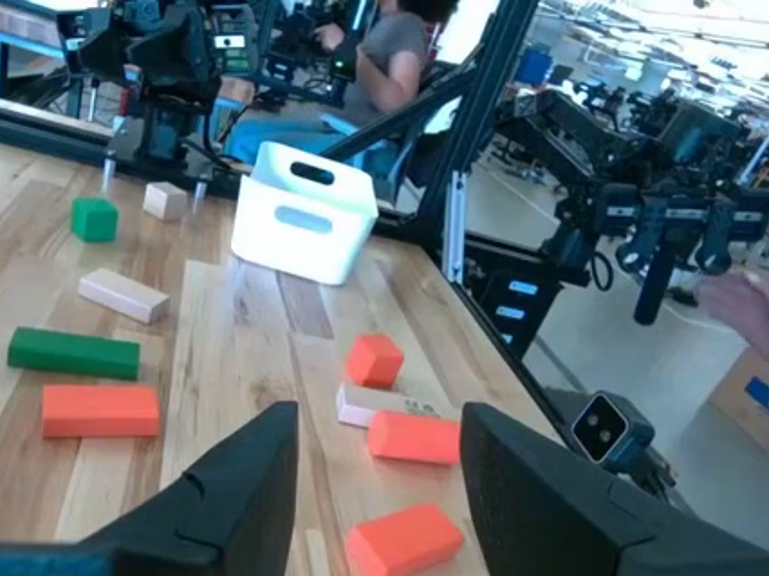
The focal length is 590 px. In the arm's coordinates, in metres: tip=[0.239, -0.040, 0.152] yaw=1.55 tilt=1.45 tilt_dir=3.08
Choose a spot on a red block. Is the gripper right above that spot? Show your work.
Red block: at (407, 540)
Spot straight below the gripper: below the picture
Gap right in the picture ≈ 0.078 m
Gap up in the picture ≈ 0.137 m
Picture right, in the arm's axes = (cos(yaw), sin(yaw)) = (cos(1.55), sin(1.55)) = (0.021, 1.000)
Picture up, in the arm's axes = (-sin(yaw), cos(yaw)) = (-1.000, 0.021)
Move = gap right × picture right + gap up × picture up = 0.078 × (0.021, 1.000) + 0.137 × (-1.000, 0.021) = (-0.135, 0.081) m
Goal = tip + move = (0.239, -0.040) + (-0.135, 0.081) = (0.104, 0.041) m
Length of the move = √((-0.135)² + 0.081²) = 0.157 m
Lined up (within 0.02 m)? 0.157 ≥ 0.02, so no
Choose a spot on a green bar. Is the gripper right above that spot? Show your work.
Green bar: at (40, 351)
Spot straight below the gripper: below the picture
Gap right in the picture ≈ -0.149 m
Gap up in the picture ≈ 0.219 m
Picture right, in the arm's axes = (cos(yaw), sin(yaw)) = (cos(1.55), sin(1.55)) = (0.021, 1.000)
Picture up, in the arm's axes = (-sin(yaw), cos(yaw)) = (-1.000, 0.021)
Move = gap right × picture right + gap up × picture up = -0.149 × (0.021, 1.000) + 0.219 × (-1.000, 0.021) = (-0.222, -0.144) m
Goal = tip + move = (0.239, -0.040) + (-0.222, -0.144) = (0.017, -0.184) m
Length of the move = √((-0.222)² + (-0.144)²) = 0.265 m
Lined up (within 0.02 m)? 0.265 ≥ 0.02, so no
